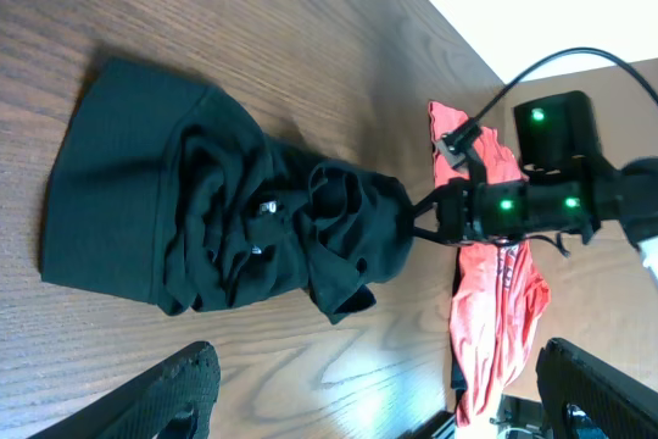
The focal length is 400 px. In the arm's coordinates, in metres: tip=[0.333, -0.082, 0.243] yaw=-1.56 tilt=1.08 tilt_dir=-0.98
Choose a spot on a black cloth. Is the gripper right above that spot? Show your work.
Black cloth: pixel (169, 237)
Where the gripper would land: (17, 283)
Error right in the picture ≈ 0.076 m
Error up in the picture ≈ 0.028 m
Picture right, in the arm's axes = (cos(yaw), sin(yaw)) = (cos(-1.56), sin(-1.56)) = (0.011, -1.000)
Picture up, in the arm's axes = (-sin(yaw), cos(yaw)) = (1.000, 0.011)
Move = error right · picture right + error up · picture up = 0.076 · (0.011, -1.000) + 0.028 · (1.000, 0.011) = (0.029, -0.076) m
Goal = tip + move = (0.333, -0.082) + (0.029, -0.076) = (0.362, -0.158) m
Length of the move = √(0.029² + (-0.076)²) = 0.081 m
Lined up (within 0.02 m)? 0.081 ≥ 0.02, so no
